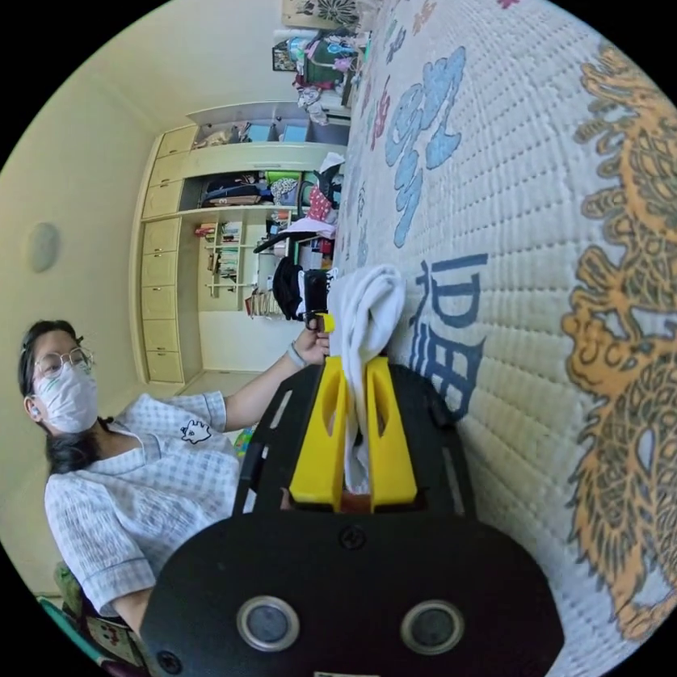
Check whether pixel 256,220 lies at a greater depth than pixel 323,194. yes
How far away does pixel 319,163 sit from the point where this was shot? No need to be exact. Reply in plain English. I'd say 1.9 m.
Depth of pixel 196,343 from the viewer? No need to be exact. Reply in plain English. Somewhere near 2.6 m.
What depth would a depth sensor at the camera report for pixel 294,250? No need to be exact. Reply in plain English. About 2.2 m from the camera.
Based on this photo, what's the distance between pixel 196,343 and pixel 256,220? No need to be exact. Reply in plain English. 1.7 m or so.
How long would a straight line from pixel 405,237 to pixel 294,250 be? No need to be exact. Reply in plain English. Roughly 2.3 m in a straight line.
